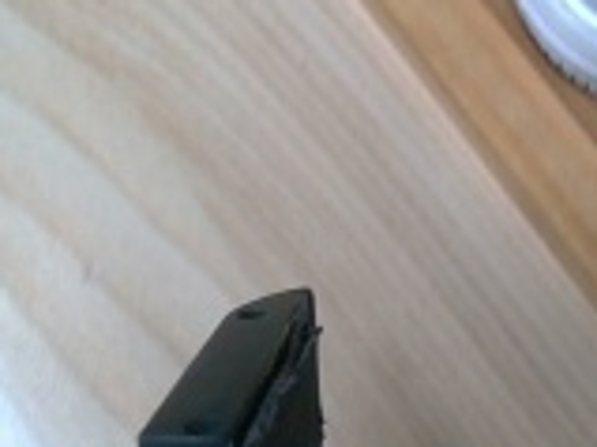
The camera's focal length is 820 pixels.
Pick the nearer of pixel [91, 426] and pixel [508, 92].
Pixel [91, 426].
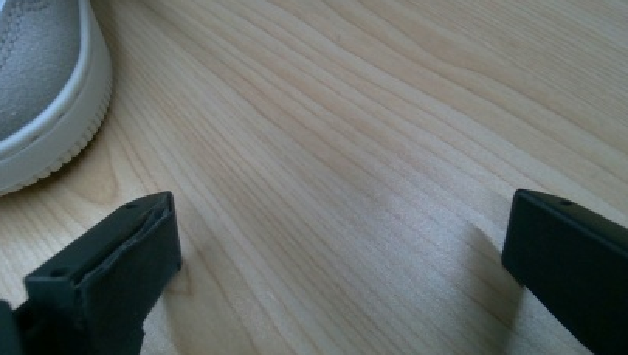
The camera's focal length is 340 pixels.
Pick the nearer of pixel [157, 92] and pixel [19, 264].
Pixel [19, 264].
